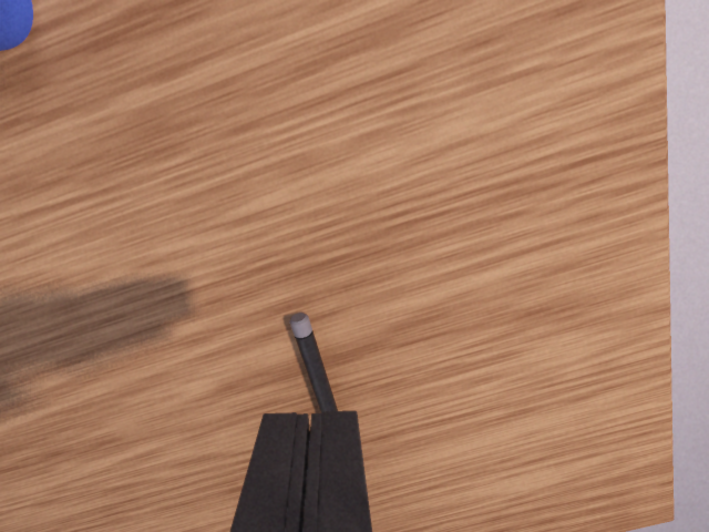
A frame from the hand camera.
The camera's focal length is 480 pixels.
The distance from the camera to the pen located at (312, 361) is 8.4 inches.
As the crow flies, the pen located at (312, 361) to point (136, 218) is 3.6 inches.
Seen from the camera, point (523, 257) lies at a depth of 7.9 inches.
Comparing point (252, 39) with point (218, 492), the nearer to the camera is point (252, 39).
